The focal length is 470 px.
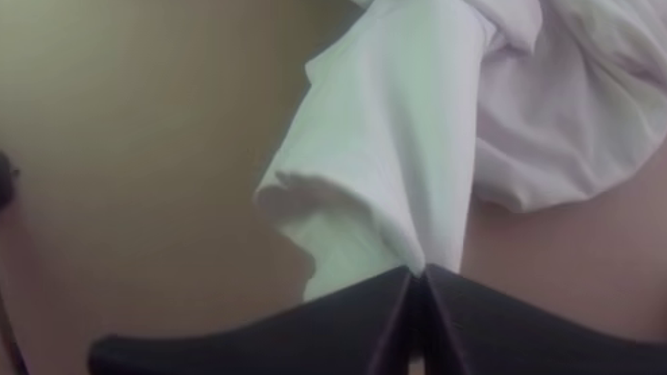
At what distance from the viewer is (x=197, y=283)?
0.303m

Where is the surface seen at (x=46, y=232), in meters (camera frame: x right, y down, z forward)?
(-0.220, 0.037, 0.303)

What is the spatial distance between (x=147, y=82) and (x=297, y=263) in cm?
18.2

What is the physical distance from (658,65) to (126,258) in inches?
17.68

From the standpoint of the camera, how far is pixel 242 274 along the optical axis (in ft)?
1.007

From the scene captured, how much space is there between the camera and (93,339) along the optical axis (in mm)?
286

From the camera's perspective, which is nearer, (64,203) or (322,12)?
(64,203)

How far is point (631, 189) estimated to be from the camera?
343 mm

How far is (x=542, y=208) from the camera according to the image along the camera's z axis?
32.4 centimetres

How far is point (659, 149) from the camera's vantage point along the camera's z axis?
357 millimetres

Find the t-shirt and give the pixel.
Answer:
(407, 104)

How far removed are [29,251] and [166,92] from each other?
0.166 m

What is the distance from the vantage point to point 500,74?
0.320 metres

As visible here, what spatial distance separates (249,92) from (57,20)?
208 mm

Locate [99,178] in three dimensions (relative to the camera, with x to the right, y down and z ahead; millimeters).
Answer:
(-177, -4, 317)

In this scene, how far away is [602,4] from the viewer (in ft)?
1.037
